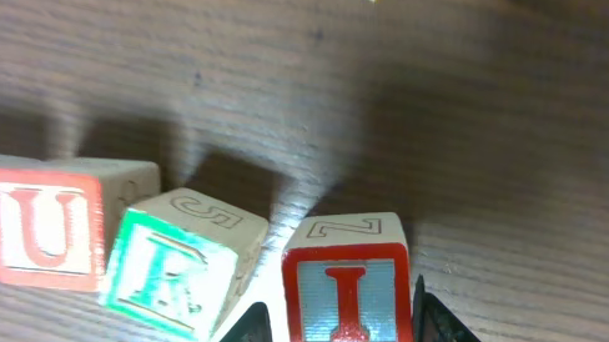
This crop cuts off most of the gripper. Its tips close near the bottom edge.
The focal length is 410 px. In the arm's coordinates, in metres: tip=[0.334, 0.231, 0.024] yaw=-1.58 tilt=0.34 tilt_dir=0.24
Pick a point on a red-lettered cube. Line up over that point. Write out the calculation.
Red-lettered cube: pixel (56, 202)
Spot straight below the gripper: (333, 335)
Offset right in the image ~ -0.069 m
Offset up in the image ~ 0.029 m
Image right, in the arm's axes = (cos(yaw), sin(yaw)) = (cos(-1.58), sin(-1.58)) = (-0.009, -1.000)
Image up, in the arm's axes = (-sin(yaw), cos(yaw)) = (1.000, -0.009)
Move = offset right * image right + offset up * image up = -0.069 * (-0.009, -1.000) + 0.029 * (1.000, -0.009) = (0.030, 0.069) m
Goal = tip + move = (0.334, 0.231) + (0.030, 0.069) = (0.364, 0.300) m
Length of the move = sqrt(0.030**2 + 0.069**2) = 0.075 m
Lined up before the move (within 0.02 m)? 0.075 >= 0.02, so no
